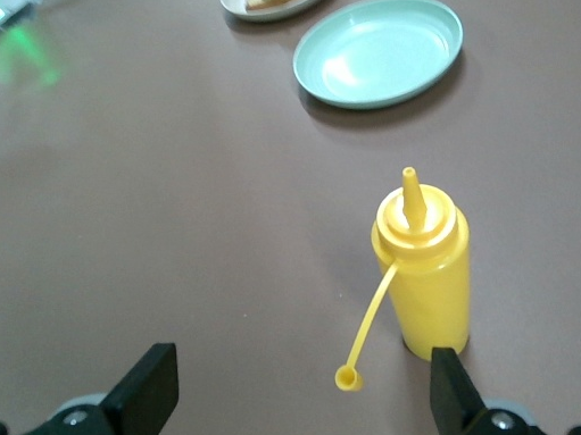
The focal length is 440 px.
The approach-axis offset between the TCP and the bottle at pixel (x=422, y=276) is 4.3 centimeters.
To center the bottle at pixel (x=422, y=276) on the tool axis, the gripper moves 5.1 centimeters to the right and 1.8 centimeters up.
